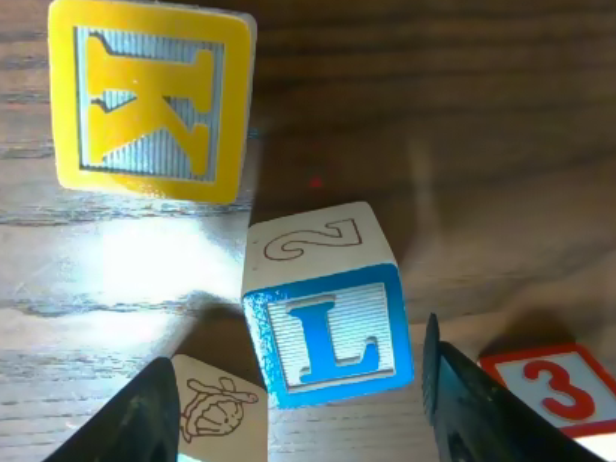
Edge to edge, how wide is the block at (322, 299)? Approx. 2.9 centimetres
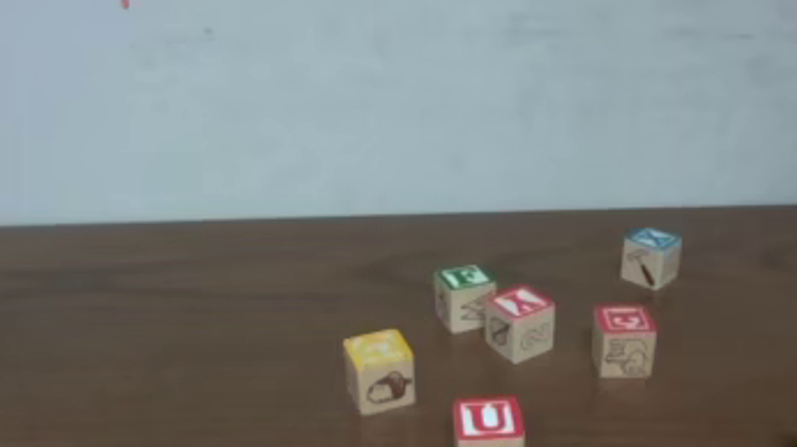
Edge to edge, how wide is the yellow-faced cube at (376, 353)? Approx. 3.6 centimetres
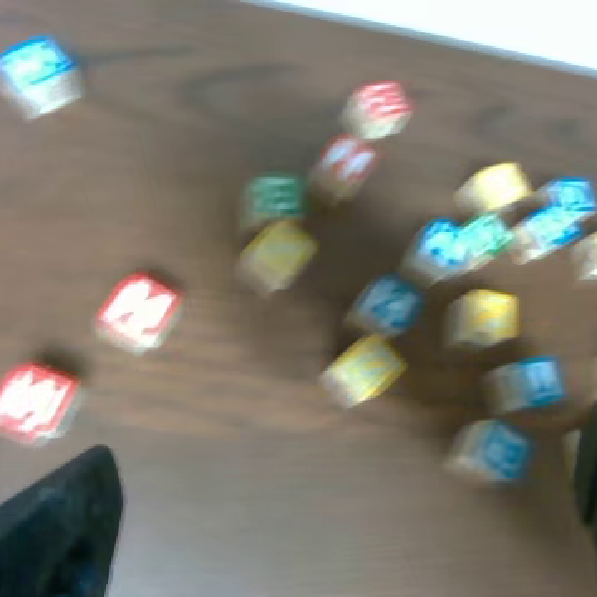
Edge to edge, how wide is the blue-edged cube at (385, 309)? Approx. 4.3 centimetres
